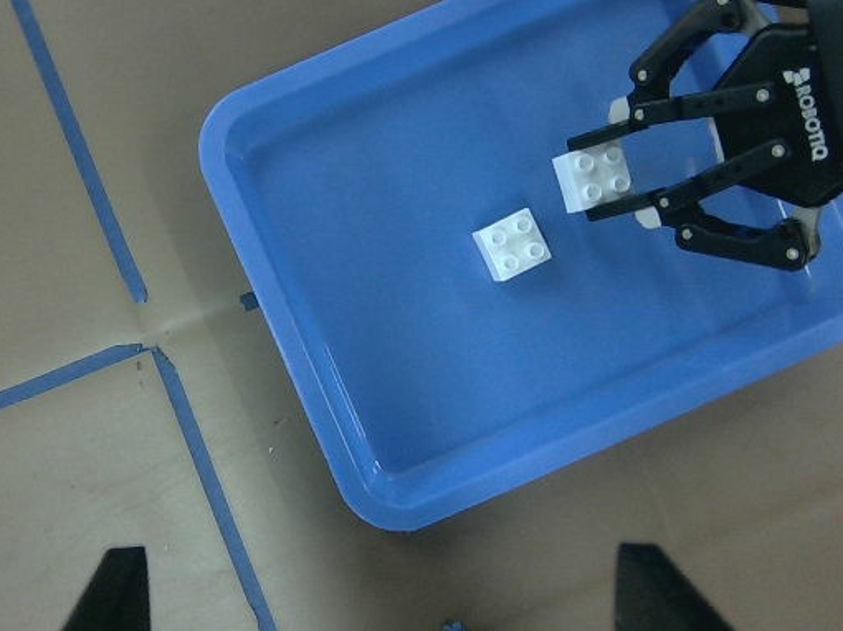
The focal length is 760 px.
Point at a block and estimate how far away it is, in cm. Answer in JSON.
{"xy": [511, 243], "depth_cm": 44.3}
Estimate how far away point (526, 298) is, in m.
0.46
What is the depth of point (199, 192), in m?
0.46
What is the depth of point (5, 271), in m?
0.46
